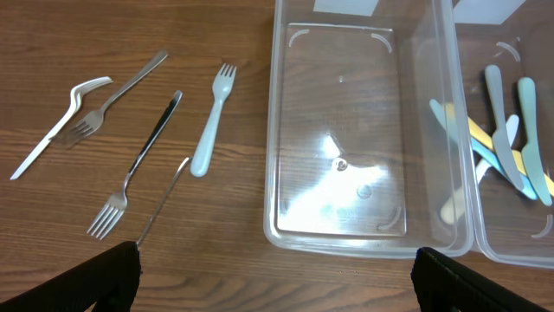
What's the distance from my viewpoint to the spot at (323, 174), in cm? about 35.2 centimetres
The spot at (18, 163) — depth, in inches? about 13.6 inches
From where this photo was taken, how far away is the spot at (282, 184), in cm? about 34.8 centimetres
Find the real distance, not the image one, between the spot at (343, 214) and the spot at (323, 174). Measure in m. about 0.054 metres
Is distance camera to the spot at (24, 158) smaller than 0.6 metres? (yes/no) yes
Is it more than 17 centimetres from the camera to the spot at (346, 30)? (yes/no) yes
